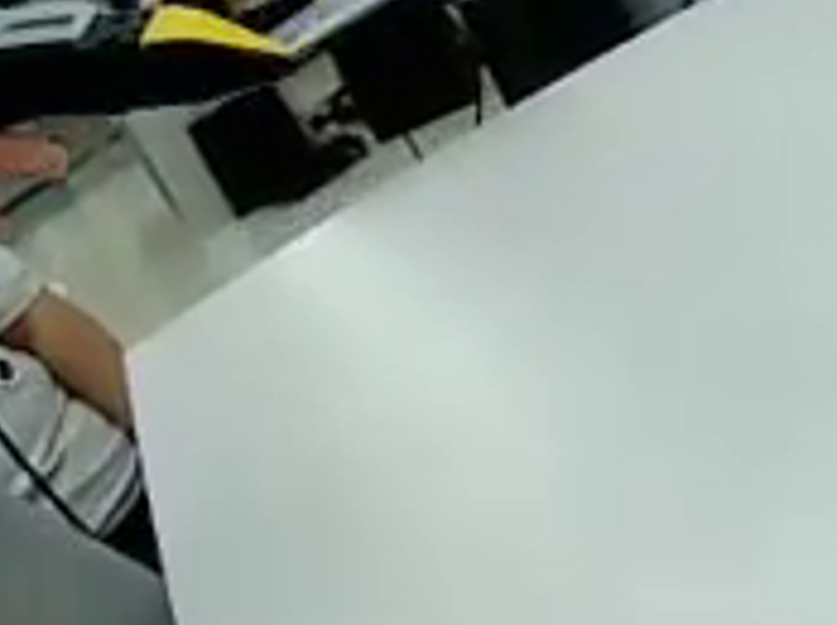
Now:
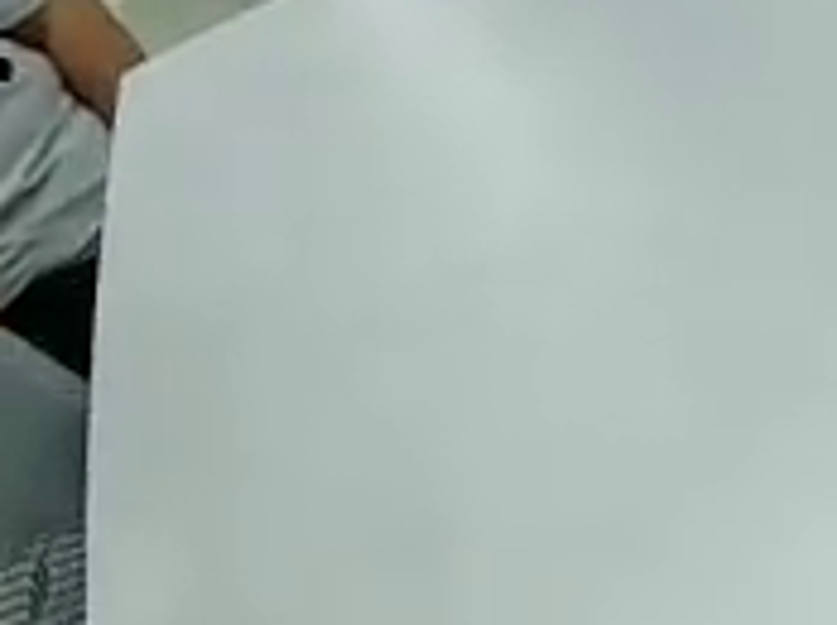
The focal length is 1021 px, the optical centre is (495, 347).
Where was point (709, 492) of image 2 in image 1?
[652, 512]
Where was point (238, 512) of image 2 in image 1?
[311, 617]
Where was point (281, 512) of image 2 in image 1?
[345, 608]
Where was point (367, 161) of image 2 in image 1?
[357, 373]
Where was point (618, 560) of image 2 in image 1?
[596, 568]
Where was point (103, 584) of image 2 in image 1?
out of view
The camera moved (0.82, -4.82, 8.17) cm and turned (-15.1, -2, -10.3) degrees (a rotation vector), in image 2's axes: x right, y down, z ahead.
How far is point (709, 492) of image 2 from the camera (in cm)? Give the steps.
Same point in image 1: (652, 512)
Lens distortion: small
Without the rotation = (652, 512) rotated by (15.1, 2, 10.3) degrees = (679, 271)
Shift in y = 271 - 492 = -221 px
Pixels from centre = 271 - 347 = -76 px
Depth = (focal length × move down - pixels from centre × move ahead) / shift = (1021 × (-4.82) - (-76) × 8.17) / (-221) = (-4921.22 - (-620.92)) / (-221) = -4300.3 / (-221) = 19.5 cm
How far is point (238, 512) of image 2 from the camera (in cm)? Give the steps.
Same point in image 1: (311, 617)
Lens distortion: too large to triangulate
Depth ≈ 23.6 cm
